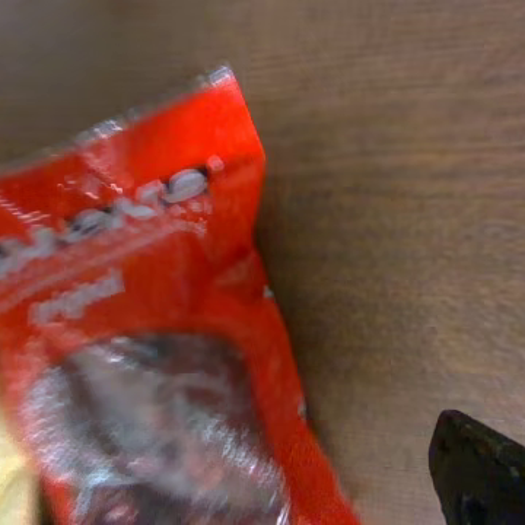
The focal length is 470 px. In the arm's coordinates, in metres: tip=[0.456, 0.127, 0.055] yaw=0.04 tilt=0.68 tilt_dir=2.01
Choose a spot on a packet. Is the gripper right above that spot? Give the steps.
Packet: at (98, 238)
Spot straight below the gripper: (240, 412)
Gap right in the picture ≈ -0.041 m
Gap up in the picture ≈ 0.050 m
Picture right, in the arm's axes = (cos(yaw), sin(yaw)) = (cos(0.04), sin(0.04)) = (0.999, 0.040)
Picture up, in the arm's axes = (-sin(yaw), cos(yaw)) = (-0.040, 0.999)
Move = gap right * picture right + gap up * picture up = -0.041 * (0.999, 0.040) + 0.050 * (-0.040, 0.999) = (-0.043, 0.048) m
Goal = tip + move = (0.456, 0.127) + (-0.043, 0.048) = (0.413, 0.175) m
Distance to move = sqrt((-0.043)^2 + 0.048^2) = 0.064 m
Lined up (within 0.02 m)? 0.064 >= 0.02, so no
